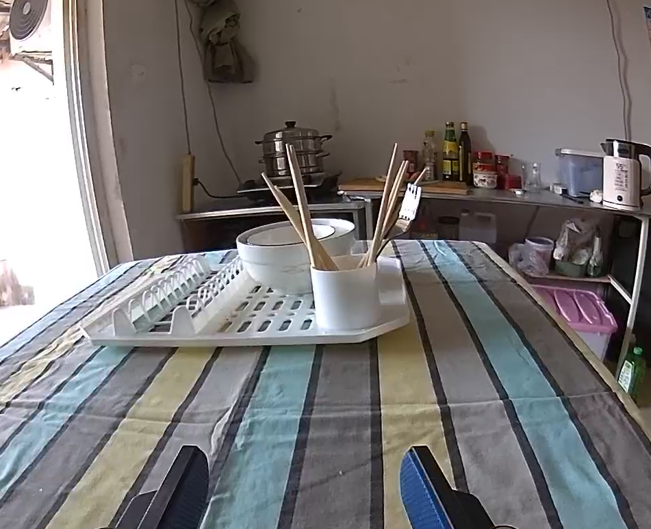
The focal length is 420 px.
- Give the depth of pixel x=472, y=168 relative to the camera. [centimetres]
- 167.3 cm.
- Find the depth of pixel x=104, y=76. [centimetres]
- 121.1 cm.
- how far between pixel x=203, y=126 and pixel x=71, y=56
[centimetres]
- 68.3 cm.
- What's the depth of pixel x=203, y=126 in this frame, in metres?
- 1.732 m.
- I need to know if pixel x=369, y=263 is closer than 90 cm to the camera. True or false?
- True.
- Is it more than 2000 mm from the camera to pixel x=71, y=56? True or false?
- False.
